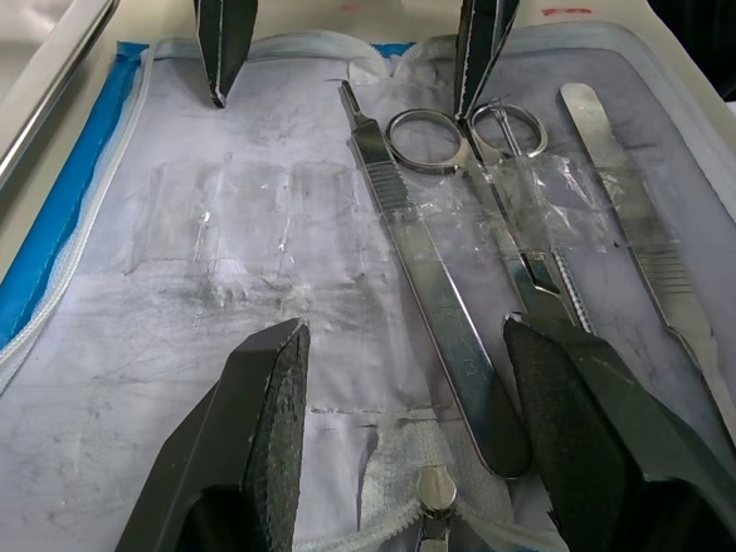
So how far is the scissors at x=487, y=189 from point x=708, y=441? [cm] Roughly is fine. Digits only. 7
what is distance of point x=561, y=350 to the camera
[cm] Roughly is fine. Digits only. 8
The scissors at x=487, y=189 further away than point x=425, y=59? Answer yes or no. no
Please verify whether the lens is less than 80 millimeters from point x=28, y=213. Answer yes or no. no
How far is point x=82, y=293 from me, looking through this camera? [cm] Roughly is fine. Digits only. 11
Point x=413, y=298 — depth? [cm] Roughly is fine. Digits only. 11
